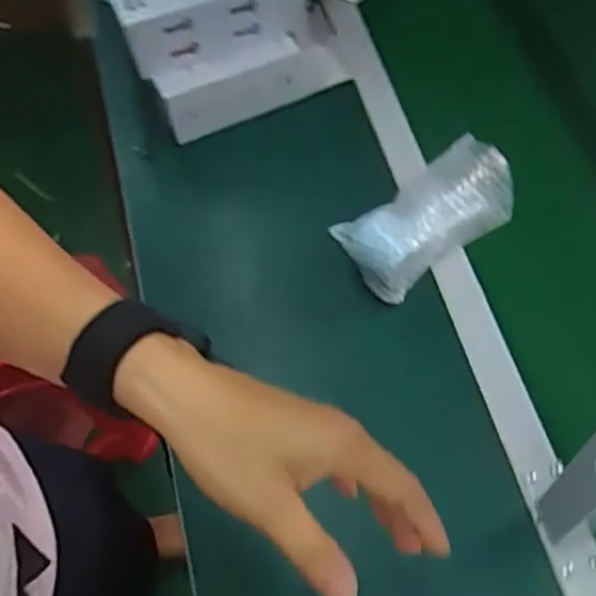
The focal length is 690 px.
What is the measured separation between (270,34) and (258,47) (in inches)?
0.74

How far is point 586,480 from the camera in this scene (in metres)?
0.448

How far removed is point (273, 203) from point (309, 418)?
1.762ft

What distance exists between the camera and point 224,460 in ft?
1.027

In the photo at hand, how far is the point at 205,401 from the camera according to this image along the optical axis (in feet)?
1.060

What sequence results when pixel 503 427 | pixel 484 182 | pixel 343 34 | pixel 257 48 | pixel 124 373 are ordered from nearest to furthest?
pixel 124 373
pixel 503 427
pixel 484 182
pixel 257 48
pixel 343 34

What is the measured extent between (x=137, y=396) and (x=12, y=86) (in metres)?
1.509

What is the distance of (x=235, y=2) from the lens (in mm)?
748

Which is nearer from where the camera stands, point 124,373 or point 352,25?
point 124,373

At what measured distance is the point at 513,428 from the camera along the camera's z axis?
2.060 ft

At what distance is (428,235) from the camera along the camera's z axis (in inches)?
26.39

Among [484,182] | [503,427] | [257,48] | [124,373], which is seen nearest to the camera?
[124,373]

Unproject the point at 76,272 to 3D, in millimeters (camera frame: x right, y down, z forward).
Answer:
(-109, -11, 360)

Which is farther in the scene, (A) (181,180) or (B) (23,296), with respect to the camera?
(A) (181,180)

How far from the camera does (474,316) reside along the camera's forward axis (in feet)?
2.305

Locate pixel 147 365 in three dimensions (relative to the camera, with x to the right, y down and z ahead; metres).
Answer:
(-0.068, 0.032, 0.325)

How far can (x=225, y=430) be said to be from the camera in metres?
0.317

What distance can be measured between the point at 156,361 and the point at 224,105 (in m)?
0.555

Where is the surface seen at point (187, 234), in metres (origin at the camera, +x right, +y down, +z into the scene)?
(-0.130, -0.074, 0.857)

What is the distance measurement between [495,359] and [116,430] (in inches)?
35.15

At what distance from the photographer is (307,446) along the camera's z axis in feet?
1.036

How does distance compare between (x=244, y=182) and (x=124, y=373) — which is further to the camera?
(x=244, y=182)

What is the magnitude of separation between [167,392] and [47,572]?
21.6 centimetres
